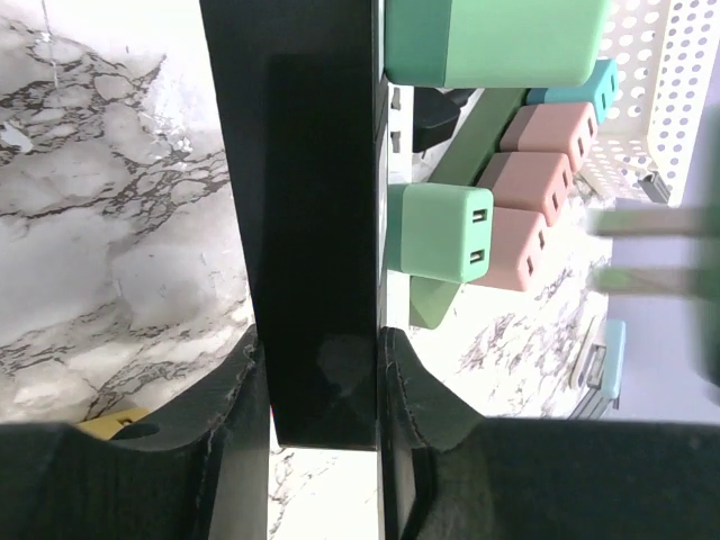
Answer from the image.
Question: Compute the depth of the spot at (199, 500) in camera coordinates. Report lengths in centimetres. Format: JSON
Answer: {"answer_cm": 5.9}

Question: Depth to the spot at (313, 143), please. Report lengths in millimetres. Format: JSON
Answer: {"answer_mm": 97}

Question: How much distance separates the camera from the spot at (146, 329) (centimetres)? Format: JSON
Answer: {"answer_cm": 18.6}

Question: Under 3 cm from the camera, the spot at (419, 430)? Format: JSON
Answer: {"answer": false}

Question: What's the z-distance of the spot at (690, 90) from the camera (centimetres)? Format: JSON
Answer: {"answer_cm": 52.9}

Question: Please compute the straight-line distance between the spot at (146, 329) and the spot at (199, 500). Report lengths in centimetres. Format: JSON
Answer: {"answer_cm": 14.2}

